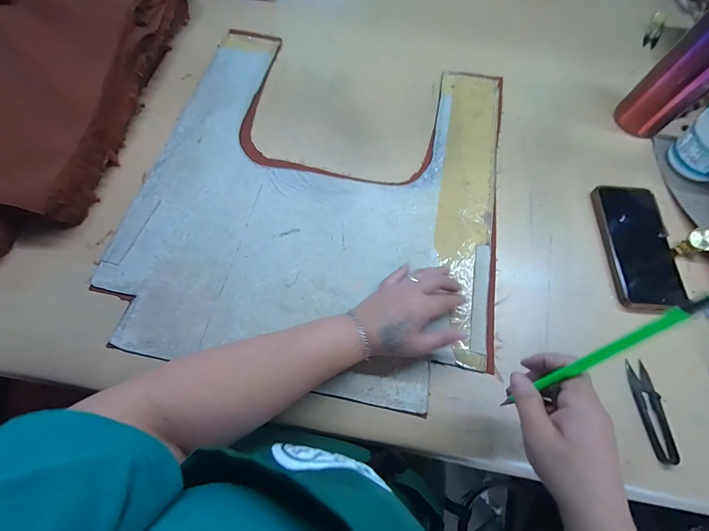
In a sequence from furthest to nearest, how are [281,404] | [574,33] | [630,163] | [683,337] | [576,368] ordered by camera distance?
1. [574,33]
2. [630,163]
3. [683,337]
4. [281,404]
5. [576,368]

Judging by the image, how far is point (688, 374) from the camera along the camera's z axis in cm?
34.8

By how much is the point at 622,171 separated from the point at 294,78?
502 millimetres

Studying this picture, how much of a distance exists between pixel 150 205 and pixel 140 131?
0.14 metres

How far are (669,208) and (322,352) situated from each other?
49.6cm

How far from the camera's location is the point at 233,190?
419mm

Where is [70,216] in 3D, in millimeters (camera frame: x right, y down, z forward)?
(-344, -59, 385)

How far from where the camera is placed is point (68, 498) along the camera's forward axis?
13.6 centimetres

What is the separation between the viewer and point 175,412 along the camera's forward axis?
0.724ft

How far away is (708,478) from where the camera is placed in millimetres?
306

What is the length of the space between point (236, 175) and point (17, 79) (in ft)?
1.30

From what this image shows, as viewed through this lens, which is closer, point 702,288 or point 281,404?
point 281,404

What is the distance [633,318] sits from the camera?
0.37 meters

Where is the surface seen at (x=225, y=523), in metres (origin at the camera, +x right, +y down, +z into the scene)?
(-0.064, 0.127, 0.156)

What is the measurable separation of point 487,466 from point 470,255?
0.23 metres

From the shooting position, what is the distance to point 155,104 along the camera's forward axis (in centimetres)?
48.2

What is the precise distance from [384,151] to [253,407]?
367mm

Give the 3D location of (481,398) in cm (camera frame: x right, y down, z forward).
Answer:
(13.3, 14.0, 33.4)

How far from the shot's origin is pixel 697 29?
38.0cm

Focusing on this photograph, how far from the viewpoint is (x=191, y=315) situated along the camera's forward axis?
1.171ft

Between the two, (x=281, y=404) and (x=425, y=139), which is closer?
(x=281, y=404)

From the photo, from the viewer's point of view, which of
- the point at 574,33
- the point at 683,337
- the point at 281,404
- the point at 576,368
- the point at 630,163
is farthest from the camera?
the point at 574,33

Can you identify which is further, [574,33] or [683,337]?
[574,33]
